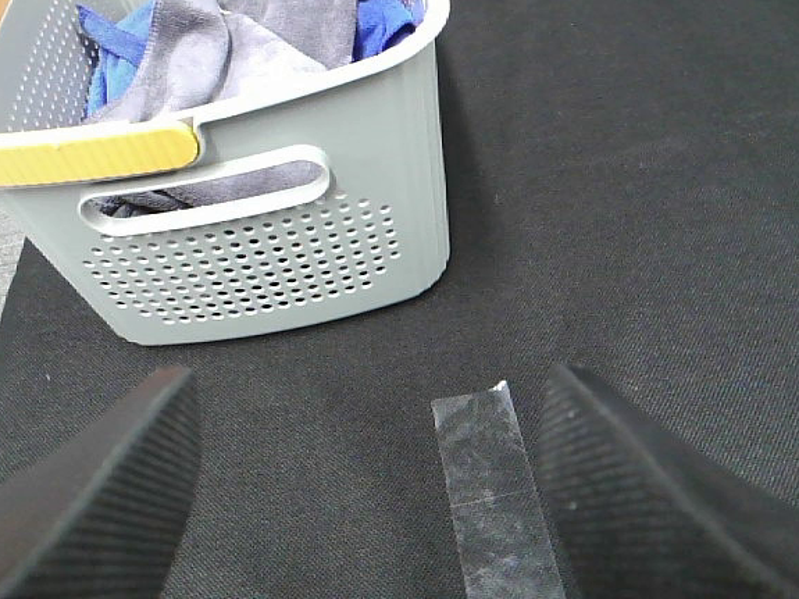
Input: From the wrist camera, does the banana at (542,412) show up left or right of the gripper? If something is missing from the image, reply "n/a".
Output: n/a
Input: Find the basket and give the pixel. If something is missing from the image, reply "n/a".
Output: (273,266)
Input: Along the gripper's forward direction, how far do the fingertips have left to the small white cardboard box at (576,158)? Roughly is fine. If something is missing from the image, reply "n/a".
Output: n/a
